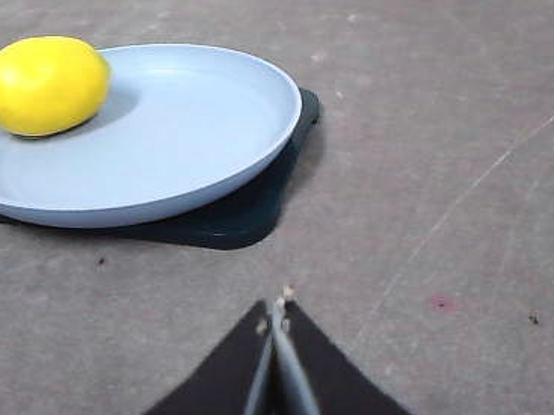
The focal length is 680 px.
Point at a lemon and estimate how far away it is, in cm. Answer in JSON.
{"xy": [40, 86], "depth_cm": 37.8}
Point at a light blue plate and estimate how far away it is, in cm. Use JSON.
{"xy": [193, 119], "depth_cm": 41.8}
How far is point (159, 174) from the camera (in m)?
0.371
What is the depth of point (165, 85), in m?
0.455
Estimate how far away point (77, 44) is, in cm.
40.4
